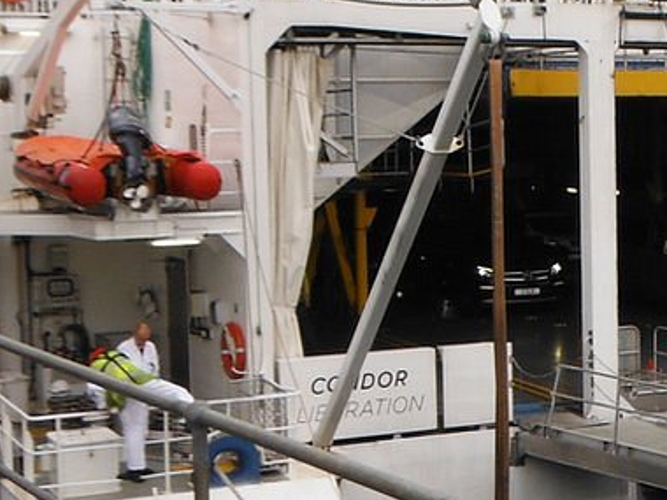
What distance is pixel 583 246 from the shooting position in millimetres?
18192

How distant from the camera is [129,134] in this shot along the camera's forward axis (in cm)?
1473

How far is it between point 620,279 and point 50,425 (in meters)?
15.0

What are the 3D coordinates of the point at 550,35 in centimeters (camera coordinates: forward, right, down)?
(1765, 266, -263)

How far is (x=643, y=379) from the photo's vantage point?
17.9 meters

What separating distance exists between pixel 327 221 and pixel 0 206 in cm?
1166

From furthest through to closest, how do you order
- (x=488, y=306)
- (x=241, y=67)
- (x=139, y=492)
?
(x=488, y=306)
(x=241, y=67)
(x=139, y=492)

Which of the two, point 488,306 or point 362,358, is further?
point 488,306

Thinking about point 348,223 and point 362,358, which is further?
point 348,223

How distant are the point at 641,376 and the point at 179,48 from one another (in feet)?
25.6

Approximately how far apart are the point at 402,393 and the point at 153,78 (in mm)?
4488

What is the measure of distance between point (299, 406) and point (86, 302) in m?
3.07

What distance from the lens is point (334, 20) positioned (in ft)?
54.3

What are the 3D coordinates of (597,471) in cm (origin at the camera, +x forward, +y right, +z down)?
(1625, 296, 249)

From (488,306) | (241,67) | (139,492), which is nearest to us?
(139,492)

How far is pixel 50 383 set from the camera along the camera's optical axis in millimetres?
16082

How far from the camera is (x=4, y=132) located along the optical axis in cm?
1631

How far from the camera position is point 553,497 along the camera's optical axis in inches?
674

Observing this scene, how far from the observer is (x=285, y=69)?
1693 centimetres

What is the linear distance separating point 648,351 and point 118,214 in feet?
37.7

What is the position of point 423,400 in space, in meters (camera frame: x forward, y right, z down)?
(16.64, 1.03, 1.72)

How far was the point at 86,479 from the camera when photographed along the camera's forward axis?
13.8 meters

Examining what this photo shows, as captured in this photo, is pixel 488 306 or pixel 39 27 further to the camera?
pixel 488 306
